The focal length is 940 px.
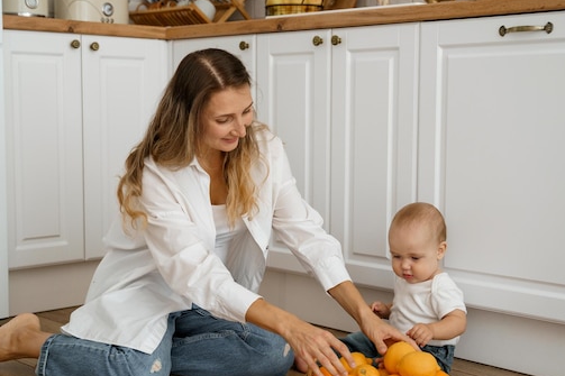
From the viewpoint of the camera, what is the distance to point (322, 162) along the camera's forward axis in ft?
9.84

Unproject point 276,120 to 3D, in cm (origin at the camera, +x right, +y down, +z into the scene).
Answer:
(-2, -23, 315)

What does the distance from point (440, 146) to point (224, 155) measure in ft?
2.15

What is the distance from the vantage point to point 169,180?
229 cm

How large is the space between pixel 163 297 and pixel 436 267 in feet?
2.43

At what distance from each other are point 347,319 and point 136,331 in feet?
2.92

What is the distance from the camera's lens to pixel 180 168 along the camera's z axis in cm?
230

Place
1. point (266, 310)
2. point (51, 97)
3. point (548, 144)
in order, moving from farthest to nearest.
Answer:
point (51, 97) → point (548, 144) → point (266, 310)

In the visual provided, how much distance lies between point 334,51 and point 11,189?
1.18 meters

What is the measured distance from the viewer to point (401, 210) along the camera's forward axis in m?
2.59

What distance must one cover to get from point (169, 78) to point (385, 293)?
1260 millimetres

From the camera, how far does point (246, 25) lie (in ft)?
10.5

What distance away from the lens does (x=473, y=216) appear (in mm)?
2603

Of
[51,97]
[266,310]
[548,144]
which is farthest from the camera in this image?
[51,97]

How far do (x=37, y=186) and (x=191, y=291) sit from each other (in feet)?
4.24

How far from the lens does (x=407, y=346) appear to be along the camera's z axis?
216 centimetres

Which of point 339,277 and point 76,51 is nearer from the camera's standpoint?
point 339,277

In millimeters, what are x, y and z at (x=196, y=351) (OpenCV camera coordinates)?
(-231, 438, 2490)

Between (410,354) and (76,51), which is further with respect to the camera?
(76,51)

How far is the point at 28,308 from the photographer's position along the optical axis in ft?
10.8

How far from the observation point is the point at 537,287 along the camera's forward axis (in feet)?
8.17

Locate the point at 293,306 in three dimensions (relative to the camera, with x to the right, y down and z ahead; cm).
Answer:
(4, 41, 318)
